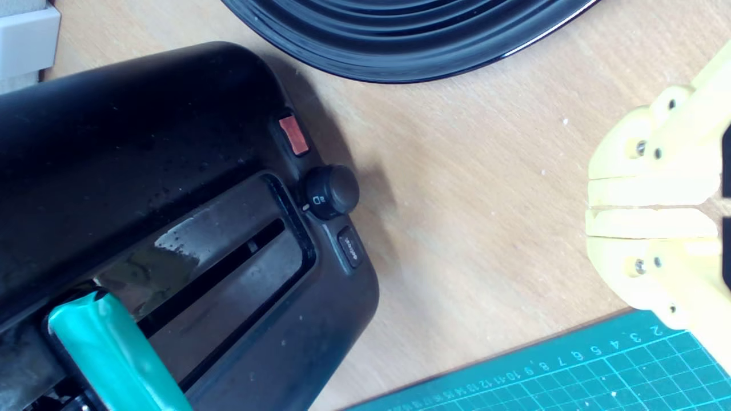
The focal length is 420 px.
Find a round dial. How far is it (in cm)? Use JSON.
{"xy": [330, 191], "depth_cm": 32.3}
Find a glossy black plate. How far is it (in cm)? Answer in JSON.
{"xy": [400, 52], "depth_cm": 31.9}
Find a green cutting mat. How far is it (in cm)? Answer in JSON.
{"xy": [570, 370], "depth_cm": 37.1}
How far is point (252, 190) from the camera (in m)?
0.299
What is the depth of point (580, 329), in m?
0.353
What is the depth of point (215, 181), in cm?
27.8
